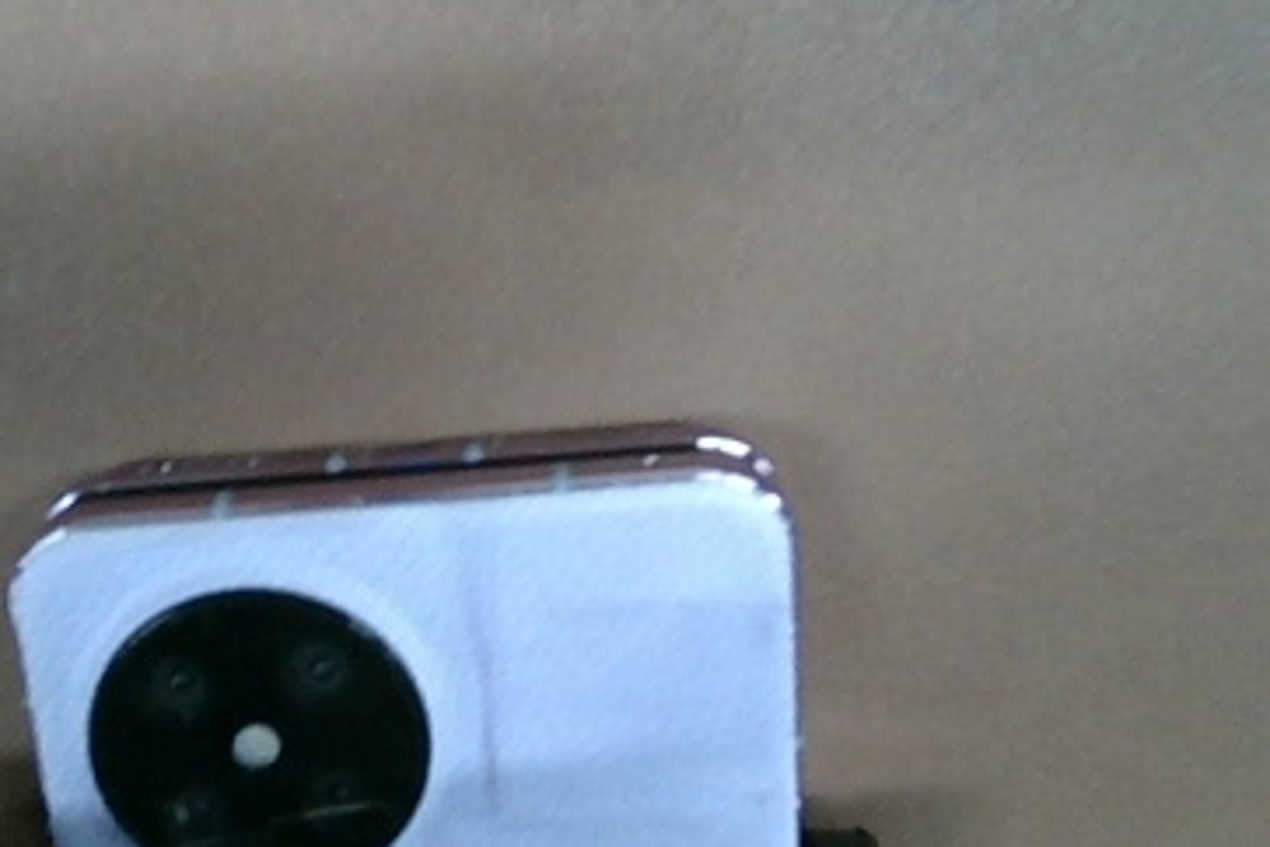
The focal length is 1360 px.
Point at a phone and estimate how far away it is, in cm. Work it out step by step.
Position in the image: (421, 726)
Edge pixels: (52, 817), (797, 811)
Span in the image = √((797 − 52)² + (817 − 811)²) = 745 px
Real span ≈ 7.1 cm
Depth = focal length × real span ÷ span in the image = 1360 × 7.1 ÷ 745 = 13.0 cm
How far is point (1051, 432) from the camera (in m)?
0.138
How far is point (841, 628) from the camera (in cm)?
14.3
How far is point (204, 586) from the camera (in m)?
0.122
